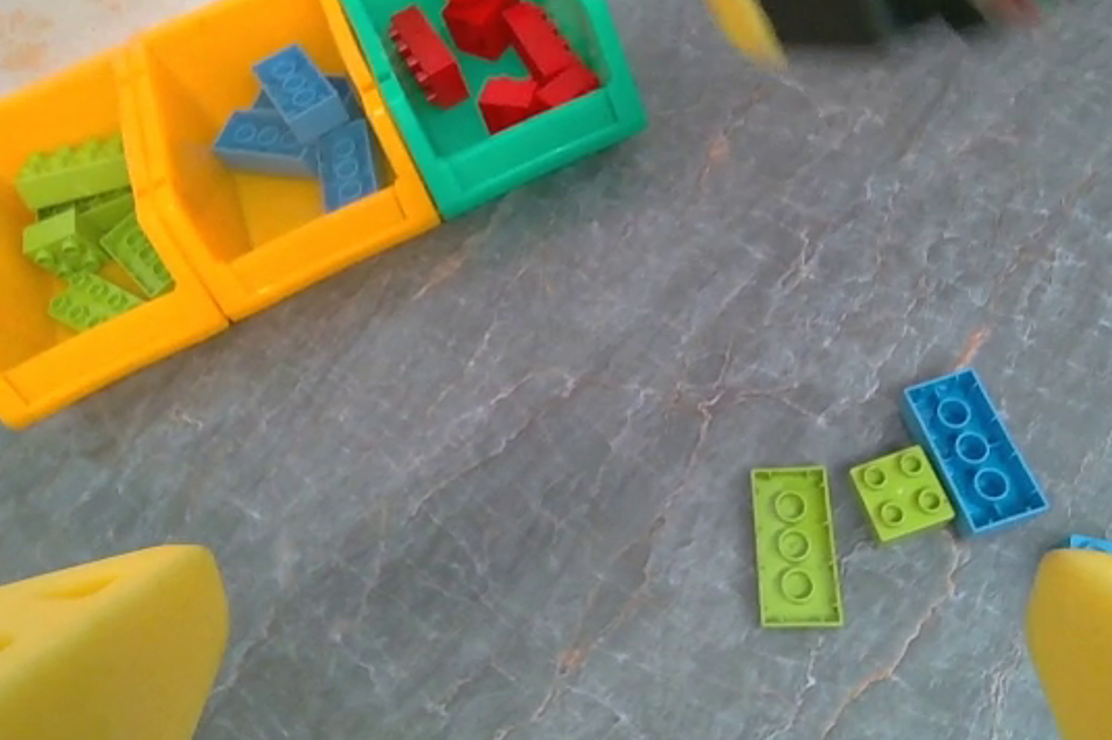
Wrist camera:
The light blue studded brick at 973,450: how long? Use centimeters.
Maybe 6.5 cm.
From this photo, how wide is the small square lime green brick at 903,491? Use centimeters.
I'd put it at 3.3 cm.
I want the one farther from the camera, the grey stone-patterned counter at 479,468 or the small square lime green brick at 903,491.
That's the grey stone-patterned counter.
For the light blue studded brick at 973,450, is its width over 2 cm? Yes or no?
yes
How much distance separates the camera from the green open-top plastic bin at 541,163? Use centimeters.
42.9 cm, roughly.
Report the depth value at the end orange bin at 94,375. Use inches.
The depth is 16.1 in.
